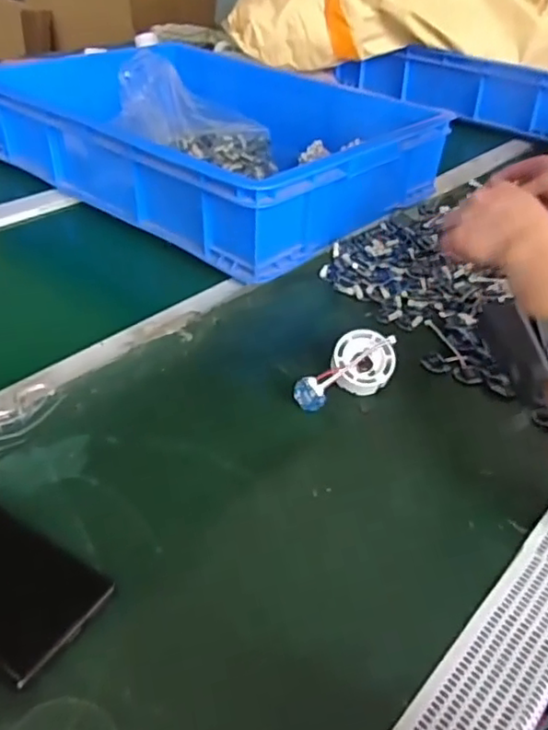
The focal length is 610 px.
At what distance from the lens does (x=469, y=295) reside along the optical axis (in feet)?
2.212

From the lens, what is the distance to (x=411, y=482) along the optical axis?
1.556 ft

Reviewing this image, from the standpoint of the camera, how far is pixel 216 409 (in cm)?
52.0

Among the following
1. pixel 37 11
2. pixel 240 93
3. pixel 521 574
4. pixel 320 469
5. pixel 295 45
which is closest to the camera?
pixel 521 574

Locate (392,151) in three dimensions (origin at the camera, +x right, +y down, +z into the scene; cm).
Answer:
(14.5, -26.0, 73.3)

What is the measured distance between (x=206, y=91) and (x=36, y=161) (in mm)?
372

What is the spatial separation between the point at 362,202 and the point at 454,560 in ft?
1.607

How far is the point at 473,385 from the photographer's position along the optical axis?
575mm

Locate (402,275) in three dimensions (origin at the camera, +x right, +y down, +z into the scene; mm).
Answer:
(147, -103, 699)

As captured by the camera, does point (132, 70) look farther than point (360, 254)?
Yes

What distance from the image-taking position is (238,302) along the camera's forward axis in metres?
0.636

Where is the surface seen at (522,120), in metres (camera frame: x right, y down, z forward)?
(0.463, -0.457, 1.114)

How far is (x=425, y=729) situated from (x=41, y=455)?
1.043 ft

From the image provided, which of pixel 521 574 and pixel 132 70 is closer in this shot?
pixel 521 574

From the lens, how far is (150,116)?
875 millimetres

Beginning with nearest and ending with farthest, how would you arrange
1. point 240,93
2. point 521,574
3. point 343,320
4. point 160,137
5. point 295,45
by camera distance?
point 521,574
point 343,320
point 160,137
point 240,93
point 295,45

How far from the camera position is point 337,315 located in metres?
0.646

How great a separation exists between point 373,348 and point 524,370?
158 mm

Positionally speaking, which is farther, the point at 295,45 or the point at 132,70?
the point at 295,45

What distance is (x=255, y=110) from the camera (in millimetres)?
1066

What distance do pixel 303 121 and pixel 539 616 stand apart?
86.8 cm

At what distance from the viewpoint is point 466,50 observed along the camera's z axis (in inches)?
43.85

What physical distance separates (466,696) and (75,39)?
2498mm
